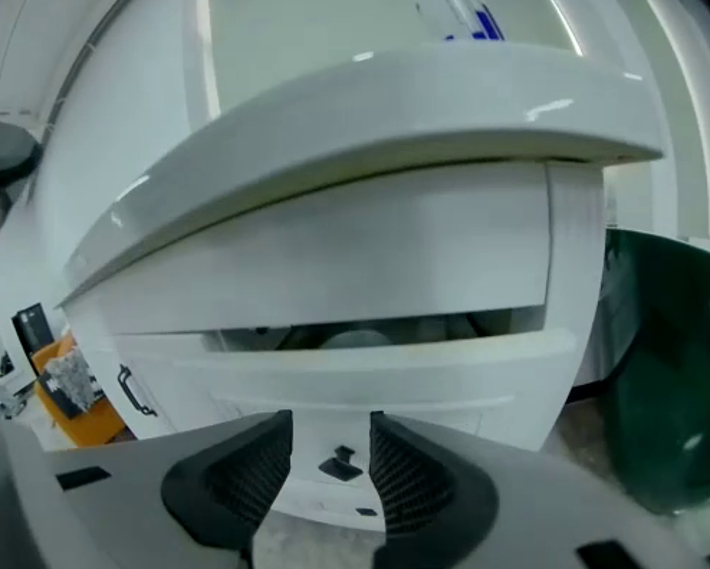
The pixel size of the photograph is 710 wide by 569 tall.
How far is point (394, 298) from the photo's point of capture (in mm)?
145

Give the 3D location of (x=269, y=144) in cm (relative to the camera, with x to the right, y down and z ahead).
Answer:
(-3.8, -6.7, 8.9)

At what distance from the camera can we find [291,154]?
90 mm

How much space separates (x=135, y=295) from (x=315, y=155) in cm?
28.5

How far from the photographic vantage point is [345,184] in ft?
0.421

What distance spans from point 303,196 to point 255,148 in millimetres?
47

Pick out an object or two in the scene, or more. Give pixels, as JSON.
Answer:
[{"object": "green bin", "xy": [687, 362]}, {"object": "small dark handle", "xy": [341, 467]}]

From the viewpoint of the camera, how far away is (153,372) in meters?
0.236

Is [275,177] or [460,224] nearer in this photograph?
[275,177]

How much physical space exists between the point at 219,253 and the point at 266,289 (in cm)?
5.2

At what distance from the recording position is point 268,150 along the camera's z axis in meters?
0.090

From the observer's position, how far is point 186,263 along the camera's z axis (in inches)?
6.51

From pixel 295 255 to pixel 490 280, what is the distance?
13.1 centimetres

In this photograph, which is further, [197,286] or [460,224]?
[197,286]

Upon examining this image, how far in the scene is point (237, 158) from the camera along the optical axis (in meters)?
0.093

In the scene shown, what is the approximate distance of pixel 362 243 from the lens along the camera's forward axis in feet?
0.452

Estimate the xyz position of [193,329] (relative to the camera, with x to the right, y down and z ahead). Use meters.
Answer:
(-0.169, 0.045, 0.187)

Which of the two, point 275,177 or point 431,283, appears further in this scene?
point 431,283
